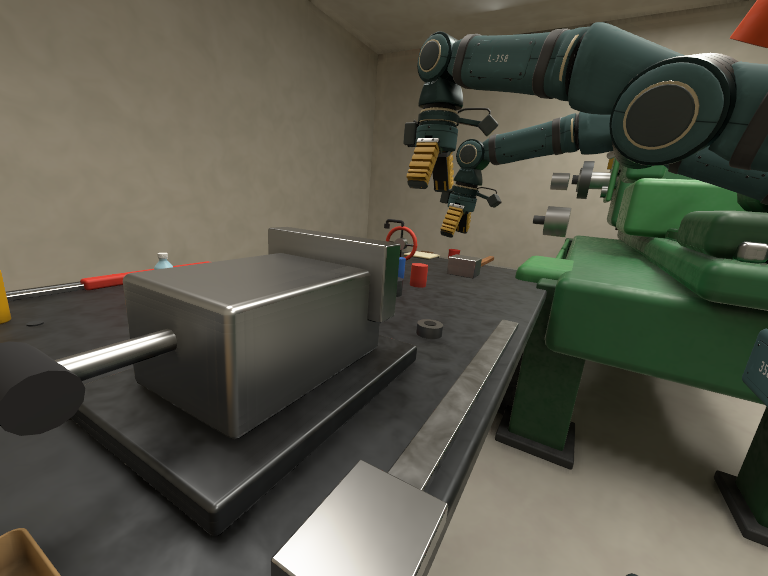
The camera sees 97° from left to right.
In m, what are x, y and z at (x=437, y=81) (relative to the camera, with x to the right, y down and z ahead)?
(0.084, -0.323, 0.534)

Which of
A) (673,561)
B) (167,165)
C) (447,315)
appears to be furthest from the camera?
(167,165)

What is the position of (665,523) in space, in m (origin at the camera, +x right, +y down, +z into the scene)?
(1.126, 0.942, 1.364)

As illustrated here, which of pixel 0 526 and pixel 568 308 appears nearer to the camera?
pixel 0 526

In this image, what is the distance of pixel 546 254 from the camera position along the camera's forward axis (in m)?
6.494

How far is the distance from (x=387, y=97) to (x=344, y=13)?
1.883 meters

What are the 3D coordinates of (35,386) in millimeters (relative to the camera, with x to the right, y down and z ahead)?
(-309, 87, 302)

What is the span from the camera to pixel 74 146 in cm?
338.4

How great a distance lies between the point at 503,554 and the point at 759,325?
1.188 metres

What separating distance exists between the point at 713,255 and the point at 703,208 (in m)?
1.166

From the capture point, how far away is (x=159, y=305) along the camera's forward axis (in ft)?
1.476

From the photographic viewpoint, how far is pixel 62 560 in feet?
1.056

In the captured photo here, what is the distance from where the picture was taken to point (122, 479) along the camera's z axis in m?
0.413

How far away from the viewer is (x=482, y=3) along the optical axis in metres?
5.219

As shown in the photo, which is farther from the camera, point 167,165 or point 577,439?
point 167,165

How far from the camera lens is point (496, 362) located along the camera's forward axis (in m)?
0.762

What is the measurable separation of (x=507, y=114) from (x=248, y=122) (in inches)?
180.42

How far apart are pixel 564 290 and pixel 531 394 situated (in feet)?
1.833

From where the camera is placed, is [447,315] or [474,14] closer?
[447,315]

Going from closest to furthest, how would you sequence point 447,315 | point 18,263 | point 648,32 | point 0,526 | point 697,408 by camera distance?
point 0,526 < point 447,315 < point 697,408 < point 18,263 < point 648,32

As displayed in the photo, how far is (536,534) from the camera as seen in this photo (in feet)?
4.186

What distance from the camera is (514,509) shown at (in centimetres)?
137.4

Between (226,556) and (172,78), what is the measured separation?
5.152 metres
